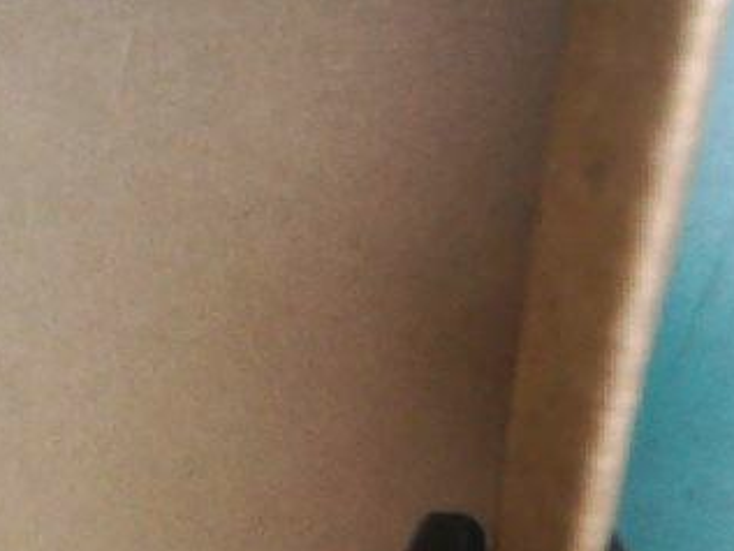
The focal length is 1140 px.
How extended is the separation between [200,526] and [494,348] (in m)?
0.056

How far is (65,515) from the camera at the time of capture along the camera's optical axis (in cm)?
19.0

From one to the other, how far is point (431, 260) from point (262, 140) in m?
0.031

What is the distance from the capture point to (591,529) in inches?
3.61

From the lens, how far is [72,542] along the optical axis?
0.191 m

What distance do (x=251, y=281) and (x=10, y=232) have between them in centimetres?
3.7

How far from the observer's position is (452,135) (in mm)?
168

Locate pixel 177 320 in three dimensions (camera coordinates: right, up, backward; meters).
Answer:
(-0.029, -0.007, -0.181)

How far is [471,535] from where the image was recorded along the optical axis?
0.110 m

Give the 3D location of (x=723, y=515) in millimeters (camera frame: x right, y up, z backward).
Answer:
(56, -38, -176)

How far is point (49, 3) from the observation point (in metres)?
0.175

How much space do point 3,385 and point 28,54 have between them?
51mm

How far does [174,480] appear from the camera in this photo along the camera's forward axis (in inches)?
7.31

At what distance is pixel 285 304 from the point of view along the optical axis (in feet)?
0.582

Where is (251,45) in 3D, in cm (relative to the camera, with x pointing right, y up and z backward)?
(-1.7, 3.4, -17.1)

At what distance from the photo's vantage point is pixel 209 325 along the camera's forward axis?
180 millimetres

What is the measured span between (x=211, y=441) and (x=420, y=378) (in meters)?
0.035

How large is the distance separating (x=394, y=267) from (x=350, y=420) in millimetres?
25
